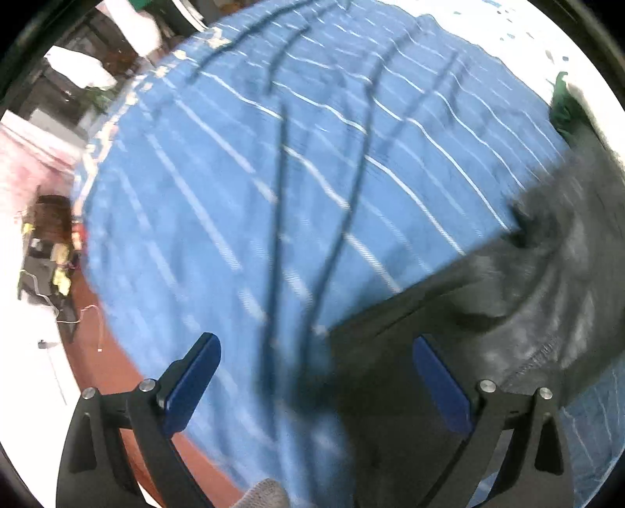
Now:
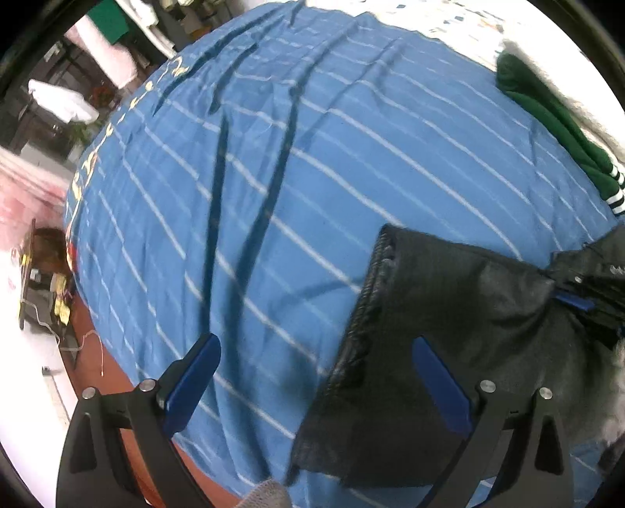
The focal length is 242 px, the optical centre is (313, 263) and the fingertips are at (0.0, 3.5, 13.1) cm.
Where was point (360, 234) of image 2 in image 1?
[434, 266]
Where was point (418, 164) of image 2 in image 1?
[486, 200]
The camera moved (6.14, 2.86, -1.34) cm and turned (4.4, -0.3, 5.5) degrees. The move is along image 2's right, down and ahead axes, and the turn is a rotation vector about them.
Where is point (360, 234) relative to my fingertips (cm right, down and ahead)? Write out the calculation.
Match in image 1: (434, 266)
Lens distortion: too large to triangulate
Estimated depth ≈ 18.2 cm
Right of the camera = (x - centre x) · depth / focal length = (360 - 313) · 18.2 / 242 = 3.5 cm
Down from the camera = (y - centre y) · depth / focal length = (234 - 263) · 18.2 / 242 = -2.2 cm
Offset = (right, down, depth) - fingertips = (3.5, -2.2, 18.2) - (0.0, 3.5, 13.1) = (3.5, -5.7, 5.1) cm
Between the fingers? no
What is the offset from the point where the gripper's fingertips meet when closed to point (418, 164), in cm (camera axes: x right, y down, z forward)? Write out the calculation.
Match in image 1: (486, 200)
Lens distortion: too large to triangulate
Estimated depth ≈ 18.8 cm
Right of the camera ≈ 9.3 cm
Down from the camera ≈ -8.8 cm
Offset = (right, down, depth) - fingertips = (9.3, -8.8, 18.8) - (0.0, 3.5, 13.1) = (9.3, -12.3, 5.7) cm
Between the fingers? no
